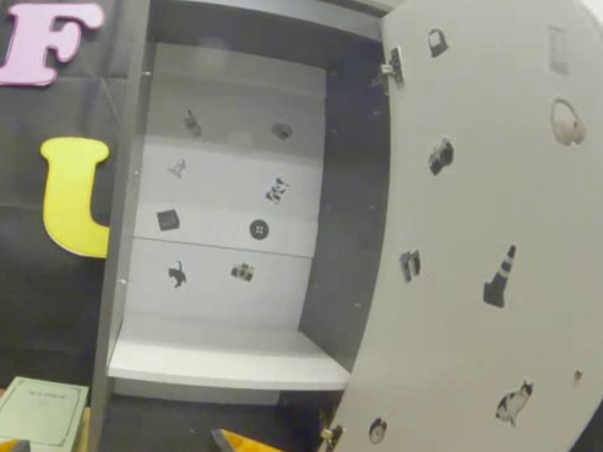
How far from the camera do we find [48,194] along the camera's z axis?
0.82 metres

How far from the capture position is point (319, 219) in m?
0.87

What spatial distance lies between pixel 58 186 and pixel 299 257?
0.63 meters

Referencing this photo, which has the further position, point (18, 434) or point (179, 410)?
point (179, 410)

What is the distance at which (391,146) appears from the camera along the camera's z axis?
1.957 ft

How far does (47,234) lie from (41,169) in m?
0.20

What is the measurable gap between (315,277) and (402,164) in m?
0.37

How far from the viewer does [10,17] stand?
83.2 centimetres

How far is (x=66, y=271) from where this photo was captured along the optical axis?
0.83 metres

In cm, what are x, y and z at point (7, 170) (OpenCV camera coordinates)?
(-73.3, -18.1, 78.8)

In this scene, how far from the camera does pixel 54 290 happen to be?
81.5 centimetres

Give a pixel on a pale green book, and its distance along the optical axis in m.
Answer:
(32, 415), 0.551 m

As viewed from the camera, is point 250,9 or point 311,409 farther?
point 311,409

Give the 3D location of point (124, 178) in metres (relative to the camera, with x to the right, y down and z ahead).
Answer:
(-0.211, -0.069, 0.437)

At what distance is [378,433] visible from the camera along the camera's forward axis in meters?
0.46

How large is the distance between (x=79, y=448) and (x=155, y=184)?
698 millimetres

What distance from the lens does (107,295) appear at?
1.416ft
